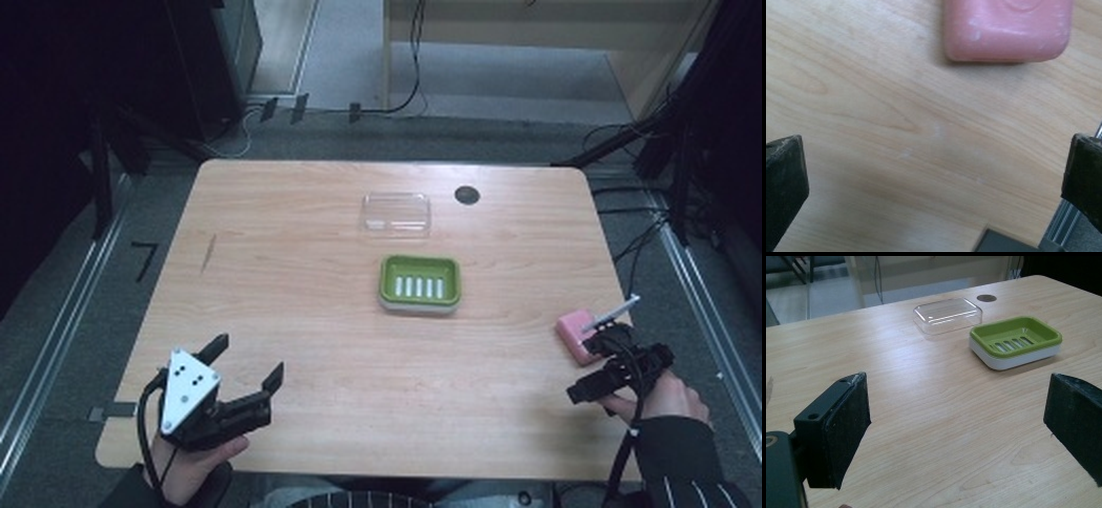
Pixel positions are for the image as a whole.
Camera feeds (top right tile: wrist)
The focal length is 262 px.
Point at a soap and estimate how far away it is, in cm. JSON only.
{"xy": [1007, 24], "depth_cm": 10.5}
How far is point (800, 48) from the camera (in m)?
0.12
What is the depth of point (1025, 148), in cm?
14.8
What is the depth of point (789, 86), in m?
0.12
